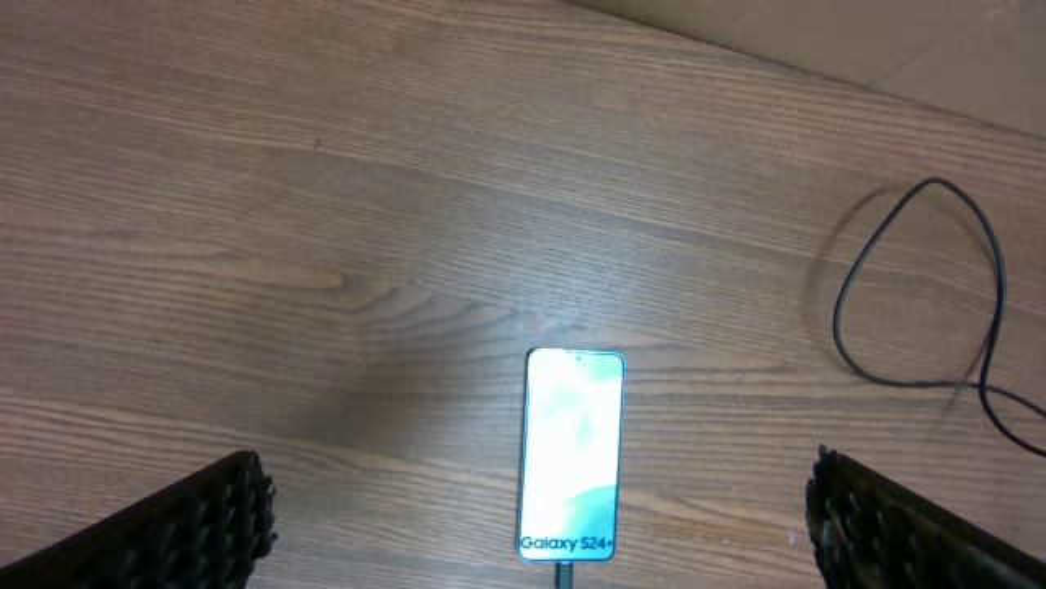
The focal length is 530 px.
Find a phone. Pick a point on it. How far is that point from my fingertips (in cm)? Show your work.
Where the fingertips would meet: at (519, 483), depth ≈ 9.5 cm
Phone: at (576, 377), depth ≈ 40.3 cm
Ahead = object depth - fingertip depth = 40.3 - 9.5 = 30.8 cm
Right of the fingertips ≈ 4.0 cm
Down from the fingertips ≈ 2.8 cm
Distance = √(ahead² + right² + down²) = √(30.8² + 4.0² + 2.8²) = 31.2 cm
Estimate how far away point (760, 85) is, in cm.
45.2
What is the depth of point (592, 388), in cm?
40.5
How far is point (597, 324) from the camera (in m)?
0.42
